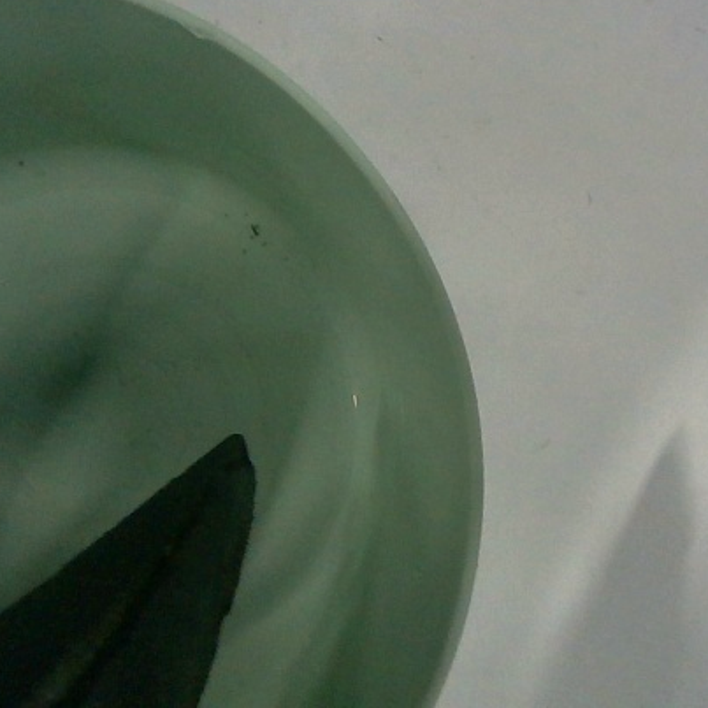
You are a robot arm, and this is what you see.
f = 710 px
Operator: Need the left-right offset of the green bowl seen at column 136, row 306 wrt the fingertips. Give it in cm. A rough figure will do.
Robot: left 6
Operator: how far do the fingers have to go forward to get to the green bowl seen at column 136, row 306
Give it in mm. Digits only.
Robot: 26
